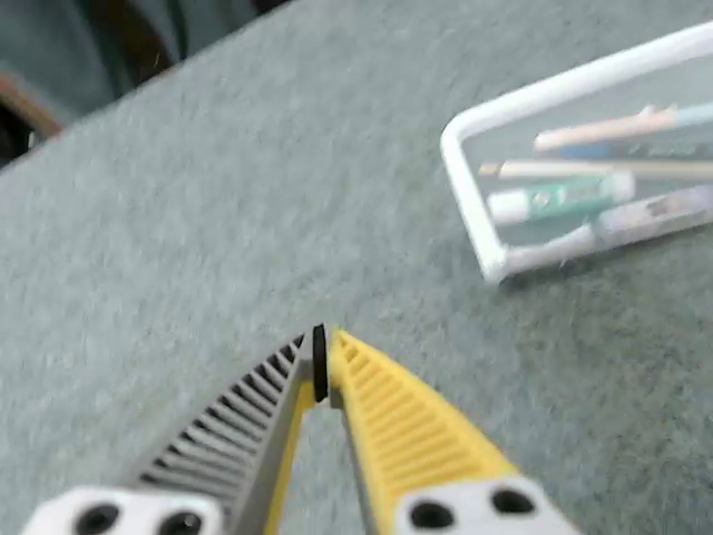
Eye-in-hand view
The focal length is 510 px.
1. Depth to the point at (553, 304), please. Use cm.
30.1 cm
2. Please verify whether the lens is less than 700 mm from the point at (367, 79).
yes
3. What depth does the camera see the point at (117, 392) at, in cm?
34.6 cm
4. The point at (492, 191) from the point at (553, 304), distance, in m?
0.086 m
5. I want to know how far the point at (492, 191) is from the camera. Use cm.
34.0 cm
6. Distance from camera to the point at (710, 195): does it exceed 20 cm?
yes
